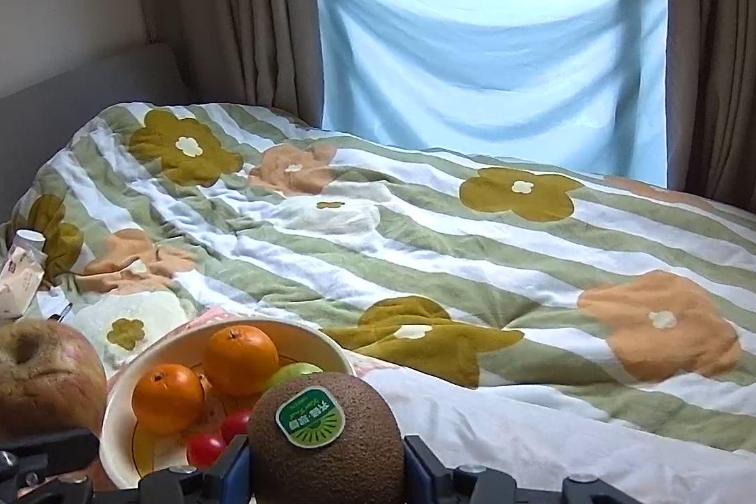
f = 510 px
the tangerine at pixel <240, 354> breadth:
5.9 centimetres.
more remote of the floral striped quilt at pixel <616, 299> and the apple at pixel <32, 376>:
The floral striped quilt.
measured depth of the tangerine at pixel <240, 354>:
38.3 centimetres.
